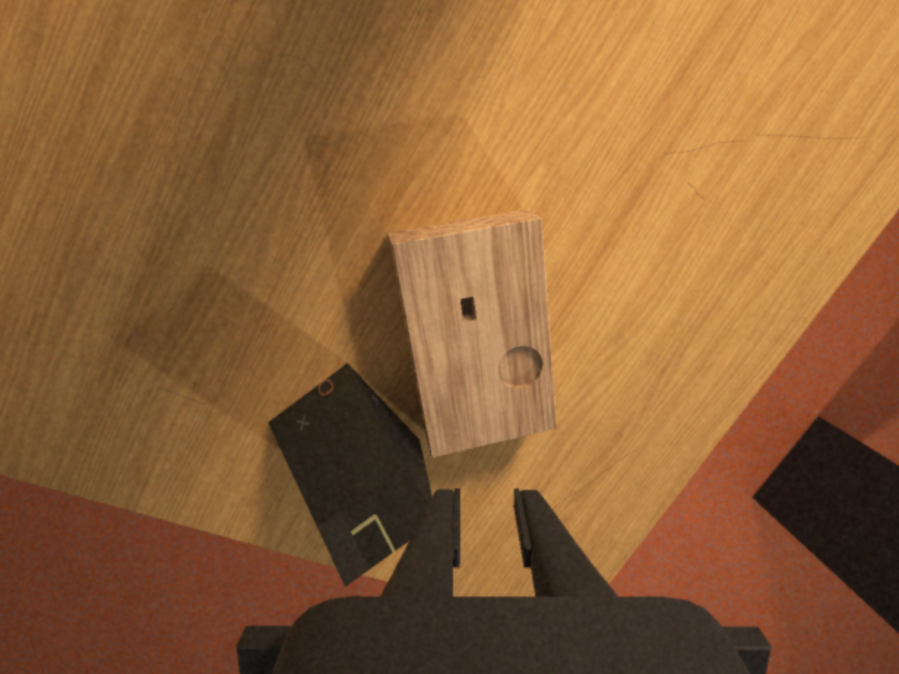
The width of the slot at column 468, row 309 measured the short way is 0.7 centimetres.
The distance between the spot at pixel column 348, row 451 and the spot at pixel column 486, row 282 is 11.4 centimetres.
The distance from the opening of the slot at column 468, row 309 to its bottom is 1.0 centimetres.
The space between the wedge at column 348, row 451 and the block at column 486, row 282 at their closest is 0.6 centimetres.
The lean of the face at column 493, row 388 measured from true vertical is 89°.
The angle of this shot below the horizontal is 66°.
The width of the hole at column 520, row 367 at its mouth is 2.5 centimetres.
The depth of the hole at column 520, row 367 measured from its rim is 0.3 centimetres.
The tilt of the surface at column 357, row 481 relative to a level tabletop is 46°.
